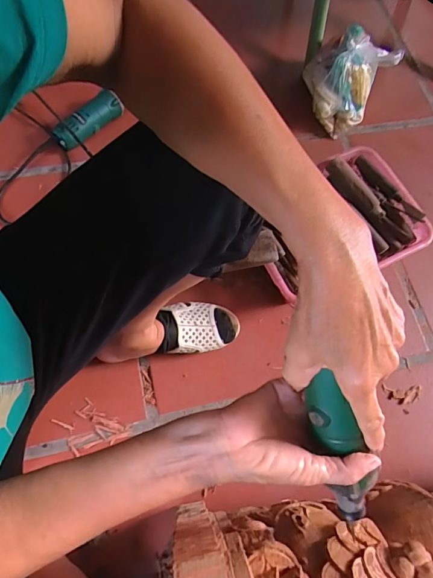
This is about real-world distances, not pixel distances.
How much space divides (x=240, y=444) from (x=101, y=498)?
0.11 metres

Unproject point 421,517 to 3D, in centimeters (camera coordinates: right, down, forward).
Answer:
(21.7, 24.2, 40.1)

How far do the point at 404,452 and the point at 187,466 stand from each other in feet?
1.60

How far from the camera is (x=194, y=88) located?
0.788ft

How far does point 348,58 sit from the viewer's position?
0.77 metres

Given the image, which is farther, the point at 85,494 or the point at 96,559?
the point at 96,559

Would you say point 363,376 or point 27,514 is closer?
point 363,376

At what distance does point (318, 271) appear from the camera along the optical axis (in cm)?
22.4

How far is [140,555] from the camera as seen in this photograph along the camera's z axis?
539 mm

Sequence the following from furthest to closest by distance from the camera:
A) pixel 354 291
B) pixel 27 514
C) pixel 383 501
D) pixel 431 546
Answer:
pixel 383 501 → pixel 431 546 → pixel 27 514 → pixel 354 291

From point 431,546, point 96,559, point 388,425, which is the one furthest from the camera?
point 388,425

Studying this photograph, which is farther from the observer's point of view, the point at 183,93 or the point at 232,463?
the point at 232,463

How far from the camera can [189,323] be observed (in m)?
0.62

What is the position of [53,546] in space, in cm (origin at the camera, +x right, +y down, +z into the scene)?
(-12.1, 19.1, 28.1)

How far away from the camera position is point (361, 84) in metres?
0.79

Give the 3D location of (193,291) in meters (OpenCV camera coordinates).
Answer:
(-0.044, 0.004, 0.723)

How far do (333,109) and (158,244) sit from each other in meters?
0.66

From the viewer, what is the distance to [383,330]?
0.812ft

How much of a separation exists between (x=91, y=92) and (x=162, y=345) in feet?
1.75

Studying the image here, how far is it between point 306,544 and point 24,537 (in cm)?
26.3

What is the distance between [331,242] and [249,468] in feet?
0.59

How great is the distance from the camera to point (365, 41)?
0.78m

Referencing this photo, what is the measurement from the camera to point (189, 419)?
12.11 inches
